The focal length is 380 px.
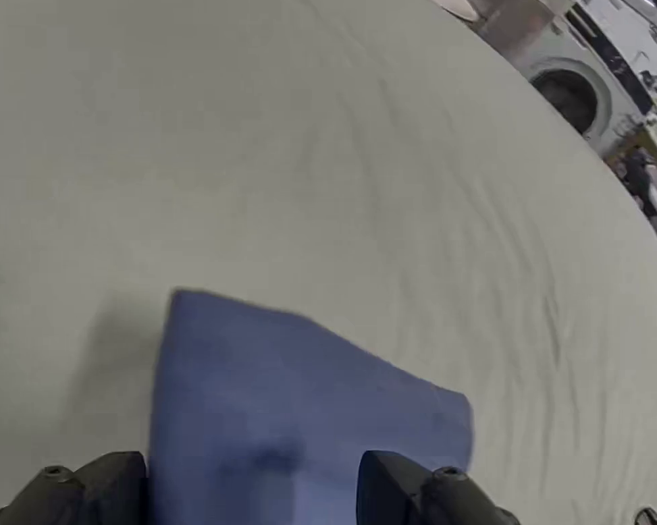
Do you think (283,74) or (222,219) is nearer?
(222,219)

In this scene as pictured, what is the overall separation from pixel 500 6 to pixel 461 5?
0.173 meters

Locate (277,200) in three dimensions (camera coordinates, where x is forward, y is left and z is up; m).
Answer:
(0.272, 0.035, 0.044)

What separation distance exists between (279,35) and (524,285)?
37.6 centimetres

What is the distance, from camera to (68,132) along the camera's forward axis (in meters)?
0.213

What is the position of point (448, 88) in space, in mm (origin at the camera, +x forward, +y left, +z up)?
(517, -183, 251)

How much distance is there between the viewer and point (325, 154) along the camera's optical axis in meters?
0.314

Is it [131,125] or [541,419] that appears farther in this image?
[541,419]

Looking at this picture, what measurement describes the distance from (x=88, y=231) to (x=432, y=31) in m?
0.674

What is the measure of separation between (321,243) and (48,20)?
0.314 m

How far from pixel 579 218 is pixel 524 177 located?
0.180 metres

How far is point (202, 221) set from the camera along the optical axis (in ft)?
0.775

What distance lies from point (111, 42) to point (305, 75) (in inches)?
7.14

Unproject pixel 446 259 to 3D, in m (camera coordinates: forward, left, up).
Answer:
(0.343, -0.108, 0.003)

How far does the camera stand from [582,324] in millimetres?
467

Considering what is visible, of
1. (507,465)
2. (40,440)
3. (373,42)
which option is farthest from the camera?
(373,42)

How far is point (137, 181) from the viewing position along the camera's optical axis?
22.3 centimetres

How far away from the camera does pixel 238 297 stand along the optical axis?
22.9cm

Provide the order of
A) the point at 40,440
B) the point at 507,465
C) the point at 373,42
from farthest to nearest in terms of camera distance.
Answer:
the point at 373,42, the point at 507,465, the point at 40,440

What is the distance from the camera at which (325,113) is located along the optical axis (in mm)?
336

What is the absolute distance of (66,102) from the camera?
218 millimetres

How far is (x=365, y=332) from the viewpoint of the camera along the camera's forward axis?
26.7 centimetres
